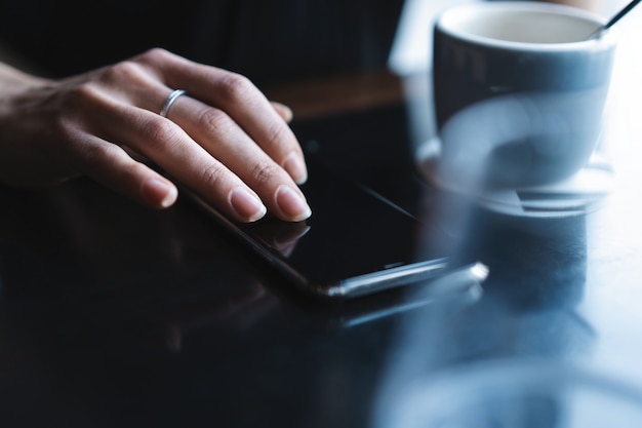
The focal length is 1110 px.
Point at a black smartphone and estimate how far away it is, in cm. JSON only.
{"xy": [339, 239], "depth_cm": 52.6}
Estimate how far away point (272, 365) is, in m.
0.463
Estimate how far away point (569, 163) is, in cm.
59.2
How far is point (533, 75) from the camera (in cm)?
56.8
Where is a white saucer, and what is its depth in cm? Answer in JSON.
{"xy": [530, 197], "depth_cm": 58.7}
